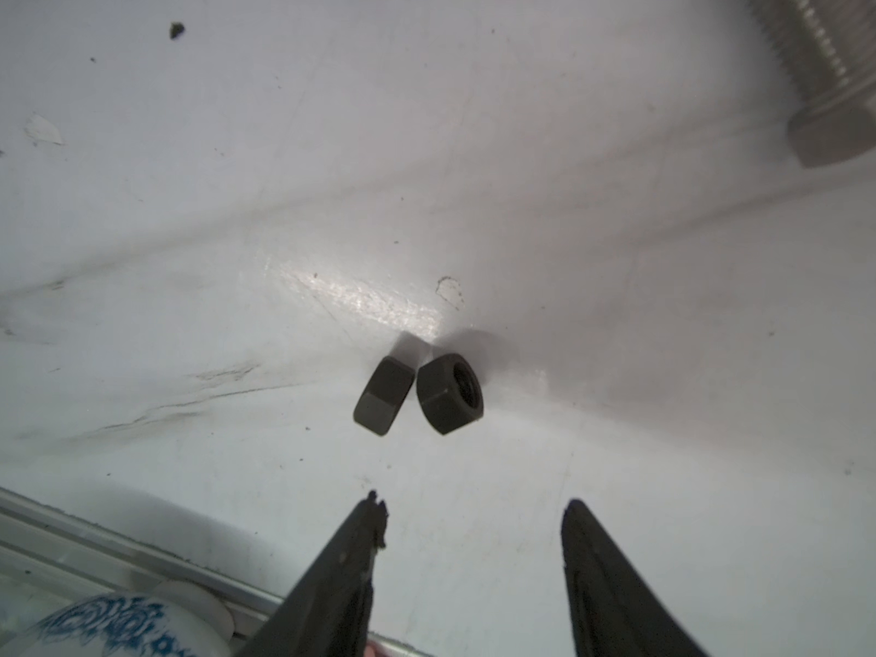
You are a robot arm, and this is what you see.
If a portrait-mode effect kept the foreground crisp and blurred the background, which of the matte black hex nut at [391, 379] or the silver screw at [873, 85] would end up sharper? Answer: the silver screw
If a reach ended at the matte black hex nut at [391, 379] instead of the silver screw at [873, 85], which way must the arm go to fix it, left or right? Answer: right
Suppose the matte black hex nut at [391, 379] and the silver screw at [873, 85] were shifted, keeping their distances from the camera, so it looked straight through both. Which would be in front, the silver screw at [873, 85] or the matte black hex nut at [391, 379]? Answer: the silver screw
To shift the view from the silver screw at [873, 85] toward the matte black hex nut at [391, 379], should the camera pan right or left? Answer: left
